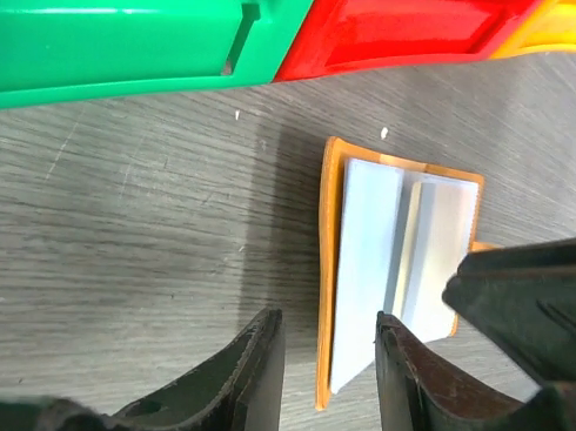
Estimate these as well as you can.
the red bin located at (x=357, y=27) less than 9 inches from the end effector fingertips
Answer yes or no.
Yes.

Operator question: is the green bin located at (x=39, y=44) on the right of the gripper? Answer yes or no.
No.

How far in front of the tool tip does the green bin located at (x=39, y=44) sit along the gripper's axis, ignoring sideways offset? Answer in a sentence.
The forward offset of the green bin located at (x=39, y=44) from the gripper's fingertips along the tool axis is 0.4 inches.

